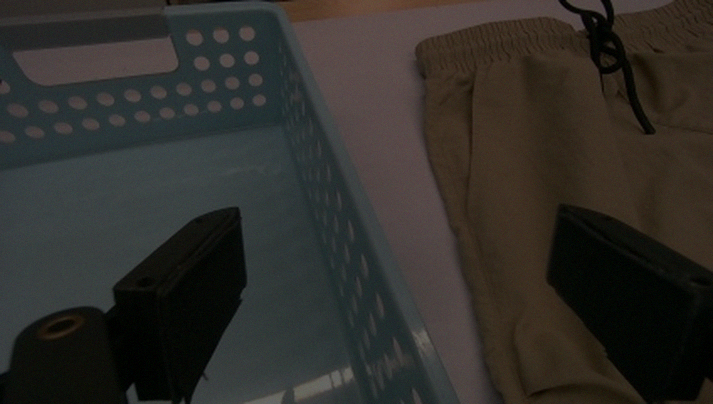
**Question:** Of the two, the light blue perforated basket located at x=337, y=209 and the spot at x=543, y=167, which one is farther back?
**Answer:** spot at x=543, y=167

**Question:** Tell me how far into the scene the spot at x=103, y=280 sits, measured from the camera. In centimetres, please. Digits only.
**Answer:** 19.2

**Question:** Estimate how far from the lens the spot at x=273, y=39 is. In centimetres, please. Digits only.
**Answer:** 22.2

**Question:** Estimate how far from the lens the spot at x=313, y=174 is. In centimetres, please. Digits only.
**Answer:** 18.8

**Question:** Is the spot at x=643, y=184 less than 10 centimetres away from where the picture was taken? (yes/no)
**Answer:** No.

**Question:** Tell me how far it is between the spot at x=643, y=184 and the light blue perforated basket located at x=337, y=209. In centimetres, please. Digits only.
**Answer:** 21.5

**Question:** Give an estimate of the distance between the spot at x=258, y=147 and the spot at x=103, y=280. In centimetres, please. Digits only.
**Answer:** 12.0

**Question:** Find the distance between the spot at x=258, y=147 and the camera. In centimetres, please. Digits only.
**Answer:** 25.3

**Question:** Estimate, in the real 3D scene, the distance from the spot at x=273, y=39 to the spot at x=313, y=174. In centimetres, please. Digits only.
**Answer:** 9.6

